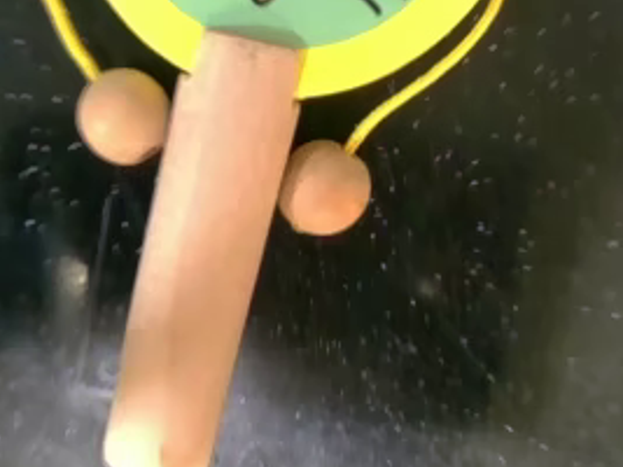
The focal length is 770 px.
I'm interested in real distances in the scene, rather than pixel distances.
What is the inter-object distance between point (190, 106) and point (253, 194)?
0.013m

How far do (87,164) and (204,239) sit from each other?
0.022 metres

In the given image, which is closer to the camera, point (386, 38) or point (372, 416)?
point (386, 38)

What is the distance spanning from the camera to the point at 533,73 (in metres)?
0.101

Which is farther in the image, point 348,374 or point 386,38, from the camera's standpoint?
point 348,374

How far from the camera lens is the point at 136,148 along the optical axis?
0.304 feet

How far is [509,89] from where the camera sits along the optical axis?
4.01 inches

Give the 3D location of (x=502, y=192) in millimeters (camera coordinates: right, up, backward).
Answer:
(25, 5, -106)

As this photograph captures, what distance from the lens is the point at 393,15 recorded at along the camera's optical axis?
0.290ft

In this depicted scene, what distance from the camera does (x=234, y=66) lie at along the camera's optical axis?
8.6 cm

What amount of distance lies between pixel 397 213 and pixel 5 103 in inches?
2.13

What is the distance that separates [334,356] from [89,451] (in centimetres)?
4.1

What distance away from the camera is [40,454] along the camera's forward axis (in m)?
0.115

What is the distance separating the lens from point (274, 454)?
118mm

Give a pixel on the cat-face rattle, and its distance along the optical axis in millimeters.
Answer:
[236, 127], 87 millimeters

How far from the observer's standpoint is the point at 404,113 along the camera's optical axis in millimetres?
102

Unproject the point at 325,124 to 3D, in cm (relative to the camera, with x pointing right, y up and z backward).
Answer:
(0.1, 1.4, -10.1)
